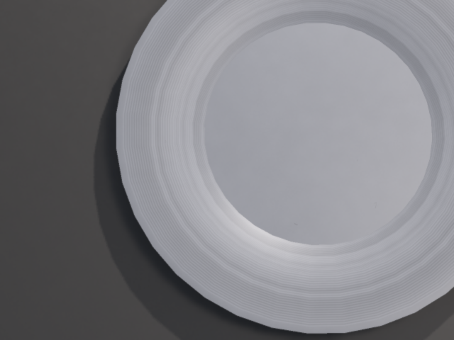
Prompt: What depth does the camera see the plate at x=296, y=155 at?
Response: around 0.492 m

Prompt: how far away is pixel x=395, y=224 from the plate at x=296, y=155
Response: around 0.058 m

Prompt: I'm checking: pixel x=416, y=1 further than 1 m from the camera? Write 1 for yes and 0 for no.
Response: 0

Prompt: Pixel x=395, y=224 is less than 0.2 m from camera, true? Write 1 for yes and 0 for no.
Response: 0

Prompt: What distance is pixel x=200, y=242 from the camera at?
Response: around 0.477 m

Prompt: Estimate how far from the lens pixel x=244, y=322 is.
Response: around 0.482 m

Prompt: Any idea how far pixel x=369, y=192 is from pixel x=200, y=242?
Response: around 0.086 m

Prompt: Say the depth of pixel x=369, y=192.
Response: around 0.489 m

